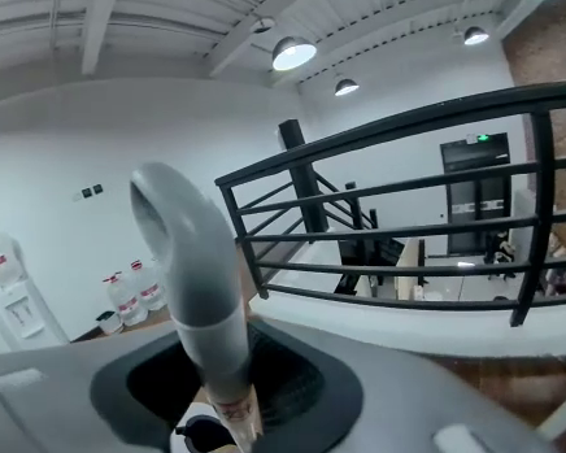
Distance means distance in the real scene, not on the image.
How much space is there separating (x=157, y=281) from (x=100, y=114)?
1932mm

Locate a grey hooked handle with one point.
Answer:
(204, 297)

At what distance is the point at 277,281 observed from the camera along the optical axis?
5.028 feet

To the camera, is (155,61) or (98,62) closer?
(98,62)

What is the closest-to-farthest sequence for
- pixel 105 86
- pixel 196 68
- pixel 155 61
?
pixel 105 86, pixel 155 61, pixel 196 68

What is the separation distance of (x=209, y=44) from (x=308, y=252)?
10.451 ft

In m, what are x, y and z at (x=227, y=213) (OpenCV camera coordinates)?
(-0.802, -0.192, 2.782)

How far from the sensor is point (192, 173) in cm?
229.6

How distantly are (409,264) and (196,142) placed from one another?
4.526 m

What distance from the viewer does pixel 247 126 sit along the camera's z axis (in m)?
3.182

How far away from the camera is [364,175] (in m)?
5.081

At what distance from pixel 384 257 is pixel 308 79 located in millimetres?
5181

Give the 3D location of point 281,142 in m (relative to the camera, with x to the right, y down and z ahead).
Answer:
(0.004, -0.863, 1.935)

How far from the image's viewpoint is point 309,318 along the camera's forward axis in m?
1.131

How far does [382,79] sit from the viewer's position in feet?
13.682

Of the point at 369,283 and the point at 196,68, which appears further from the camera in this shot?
the point at 369,283

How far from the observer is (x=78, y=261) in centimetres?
118.5

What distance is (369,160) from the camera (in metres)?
4.880
